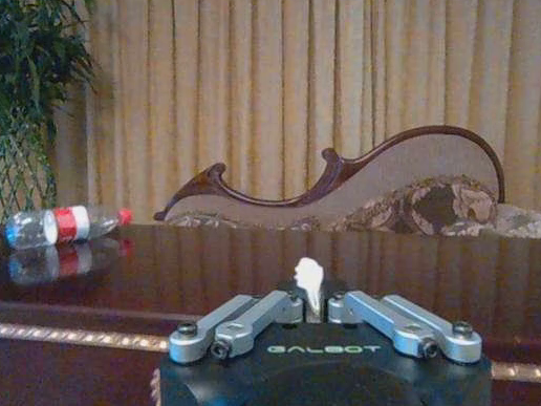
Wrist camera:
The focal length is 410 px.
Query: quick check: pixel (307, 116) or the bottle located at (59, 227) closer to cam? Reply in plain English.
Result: The bottle located at (59, 227) is the nearer one.
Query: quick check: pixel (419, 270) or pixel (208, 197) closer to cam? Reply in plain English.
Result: Pixel (419, 270) is the nearer one.
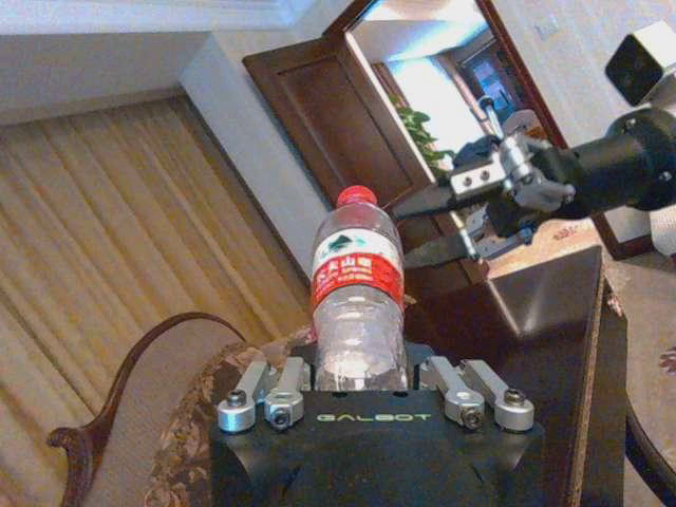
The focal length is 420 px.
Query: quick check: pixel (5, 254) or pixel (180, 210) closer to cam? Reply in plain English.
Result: Pixel (5, 254) is the nearer one.
